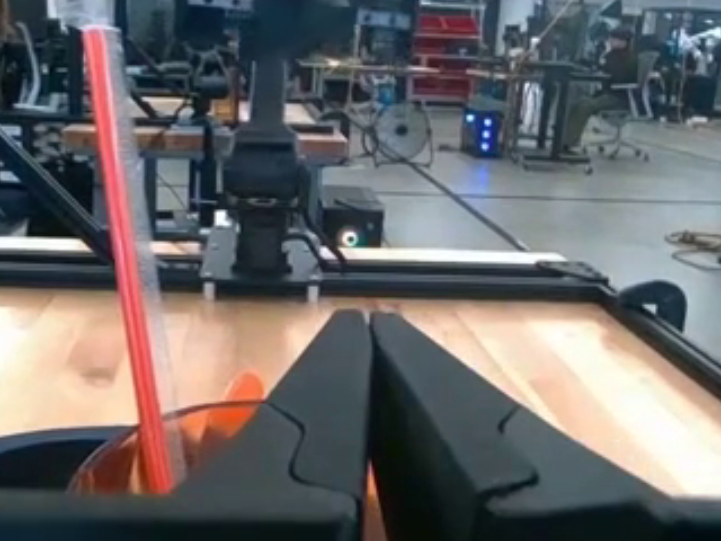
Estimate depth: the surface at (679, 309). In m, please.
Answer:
Roughly 0.79 m.
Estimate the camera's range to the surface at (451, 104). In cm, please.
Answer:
Somewhere near 549 cm.
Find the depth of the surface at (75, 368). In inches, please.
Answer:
It's about 22 in away.
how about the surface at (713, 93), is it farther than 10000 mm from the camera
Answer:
no
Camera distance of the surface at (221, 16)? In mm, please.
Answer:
It's roughly 511 mm from the lens.
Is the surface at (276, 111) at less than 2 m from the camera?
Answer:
yes
